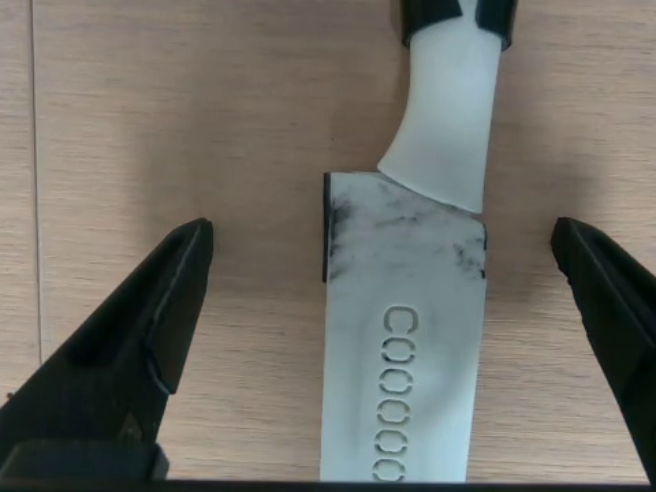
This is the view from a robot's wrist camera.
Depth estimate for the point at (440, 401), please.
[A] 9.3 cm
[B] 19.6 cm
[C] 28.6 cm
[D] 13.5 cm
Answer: [D]
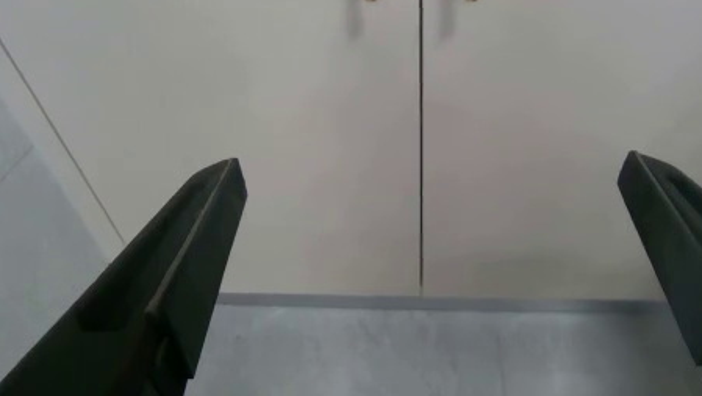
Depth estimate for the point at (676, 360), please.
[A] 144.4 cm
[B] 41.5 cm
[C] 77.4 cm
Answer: [C]
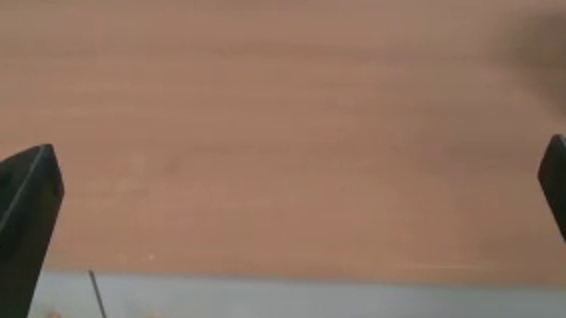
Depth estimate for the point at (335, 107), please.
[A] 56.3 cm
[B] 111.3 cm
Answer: [A]
